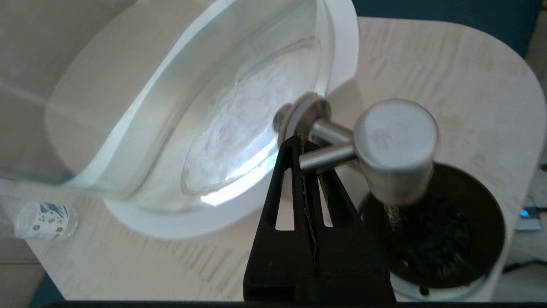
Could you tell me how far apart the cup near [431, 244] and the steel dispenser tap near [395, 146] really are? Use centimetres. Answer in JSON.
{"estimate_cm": 12.5}

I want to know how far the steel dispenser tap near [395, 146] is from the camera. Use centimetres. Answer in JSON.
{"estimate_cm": 8.3}

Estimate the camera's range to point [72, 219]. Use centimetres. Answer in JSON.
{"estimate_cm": 55.7}

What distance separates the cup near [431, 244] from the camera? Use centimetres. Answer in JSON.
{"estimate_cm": 17.4}

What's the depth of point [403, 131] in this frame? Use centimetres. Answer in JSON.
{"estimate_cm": 8.4}

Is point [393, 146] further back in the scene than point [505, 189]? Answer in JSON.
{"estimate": false}

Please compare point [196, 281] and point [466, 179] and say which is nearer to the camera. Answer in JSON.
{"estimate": "point [466, 179]"}

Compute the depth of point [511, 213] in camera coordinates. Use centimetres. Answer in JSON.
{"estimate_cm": 28.4}

